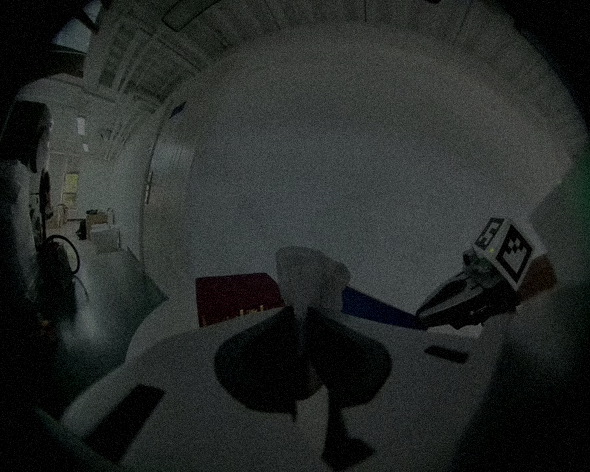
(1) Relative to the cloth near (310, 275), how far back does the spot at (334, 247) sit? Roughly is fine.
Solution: approx. 40 centimetres
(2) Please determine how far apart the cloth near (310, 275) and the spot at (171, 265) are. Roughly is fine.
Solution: approx. 125 centimetres
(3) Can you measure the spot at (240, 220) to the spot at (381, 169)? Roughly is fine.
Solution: approx. 62 centimetres
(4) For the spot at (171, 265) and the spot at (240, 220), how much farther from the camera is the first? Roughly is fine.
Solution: approx. 24 centimetres
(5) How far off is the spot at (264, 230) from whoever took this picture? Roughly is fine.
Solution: approx. 58 centimetres
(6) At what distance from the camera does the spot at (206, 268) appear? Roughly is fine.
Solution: approx. 72 centimetres
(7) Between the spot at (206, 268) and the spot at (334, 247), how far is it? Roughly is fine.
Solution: approx. 72 centimetres
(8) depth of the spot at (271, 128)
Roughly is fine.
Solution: approx. 54 centimetres
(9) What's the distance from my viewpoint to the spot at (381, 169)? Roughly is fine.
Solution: approx. 43 centimetres
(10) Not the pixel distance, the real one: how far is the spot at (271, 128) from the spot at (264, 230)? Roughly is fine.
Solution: approx. 48 centimetres
